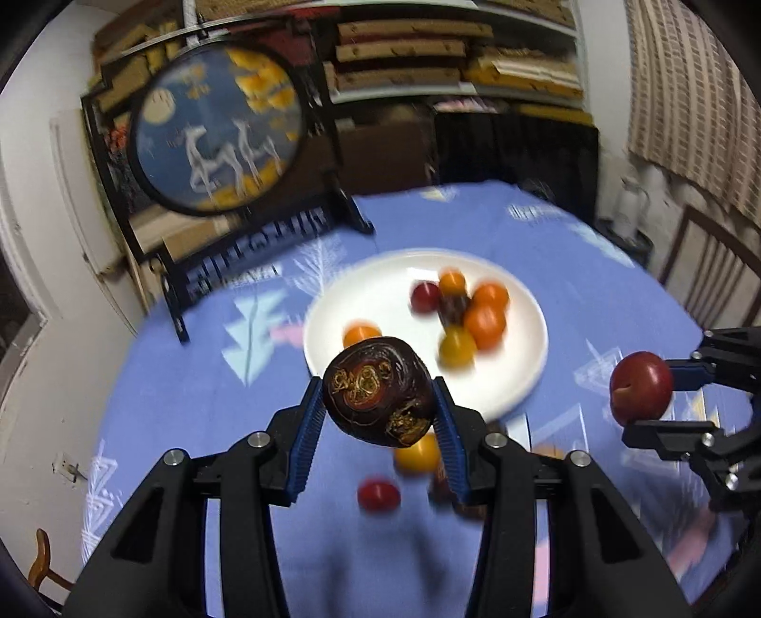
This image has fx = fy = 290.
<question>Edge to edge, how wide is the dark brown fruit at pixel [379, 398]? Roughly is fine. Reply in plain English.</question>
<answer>My estimate is 40 millimetres.</answer>
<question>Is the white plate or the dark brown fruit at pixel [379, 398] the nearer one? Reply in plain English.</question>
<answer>The dark brown fruit is the nearer one.</answer>
